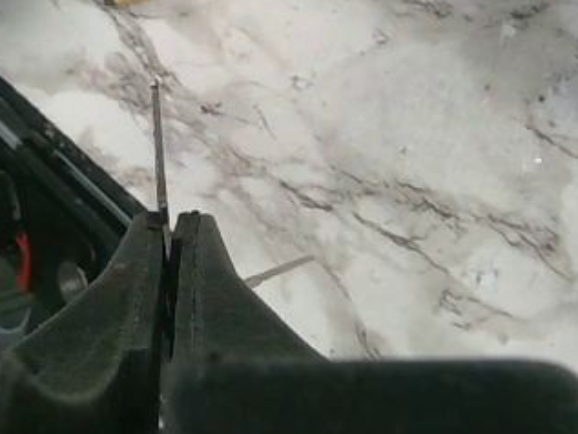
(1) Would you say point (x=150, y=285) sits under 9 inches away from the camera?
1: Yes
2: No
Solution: 1
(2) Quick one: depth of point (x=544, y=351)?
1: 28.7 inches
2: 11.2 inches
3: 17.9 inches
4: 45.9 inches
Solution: 2
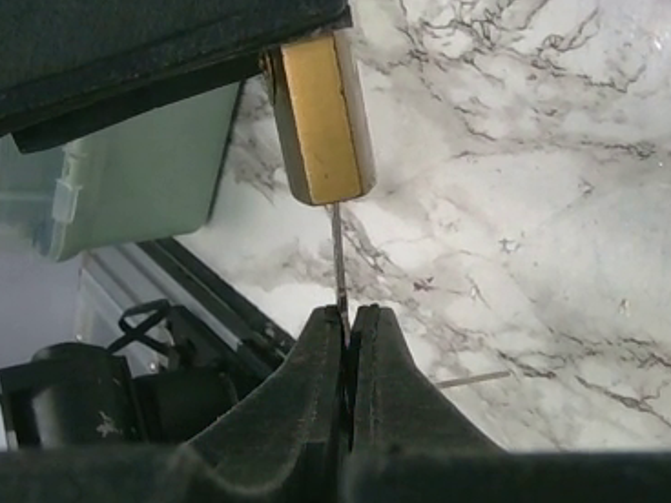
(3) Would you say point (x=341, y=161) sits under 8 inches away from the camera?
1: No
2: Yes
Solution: 2
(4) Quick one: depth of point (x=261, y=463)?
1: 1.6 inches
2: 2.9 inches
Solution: 2
